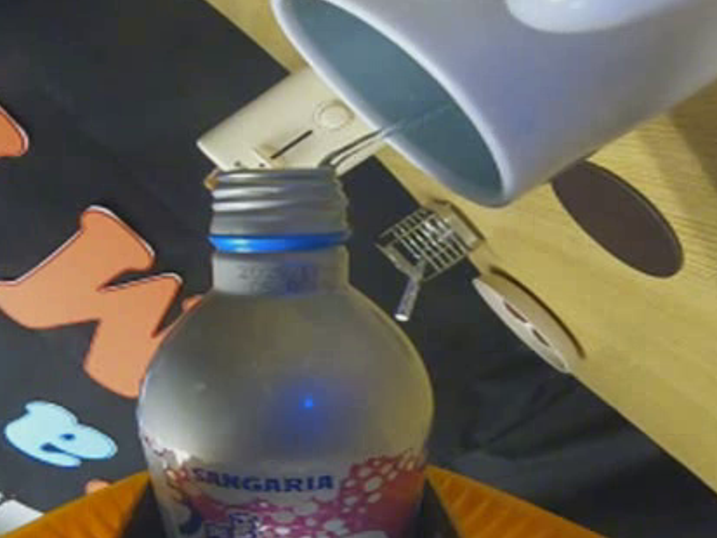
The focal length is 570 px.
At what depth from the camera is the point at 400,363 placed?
108 millimetres

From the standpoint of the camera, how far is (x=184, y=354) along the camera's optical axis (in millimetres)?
101

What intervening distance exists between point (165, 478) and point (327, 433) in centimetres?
3.6

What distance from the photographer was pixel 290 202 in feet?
0.333

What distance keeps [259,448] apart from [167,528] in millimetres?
42

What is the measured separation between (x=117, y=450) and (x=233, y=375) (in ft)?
2.989

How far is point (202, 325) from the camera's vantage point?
10.4 cm

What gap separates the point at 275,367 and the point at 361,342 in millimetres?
18

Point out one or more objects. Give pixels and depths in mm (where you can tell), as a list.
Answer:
- bottle (285, 445): 93 mm
- cup (519, 44)

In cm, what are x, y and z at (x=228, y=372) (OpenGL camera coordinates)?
(-2.3, -2.1, -9.7)

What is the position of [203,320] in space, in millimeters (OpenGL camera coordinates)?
(-29, -11, -105)

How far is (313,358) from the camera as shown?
9.9 centimetres

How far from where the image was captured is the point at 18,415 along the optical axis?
2.539 feet

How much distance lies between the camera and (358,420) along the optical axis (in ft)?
0.321

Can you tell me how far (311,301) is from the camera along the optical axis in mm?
105
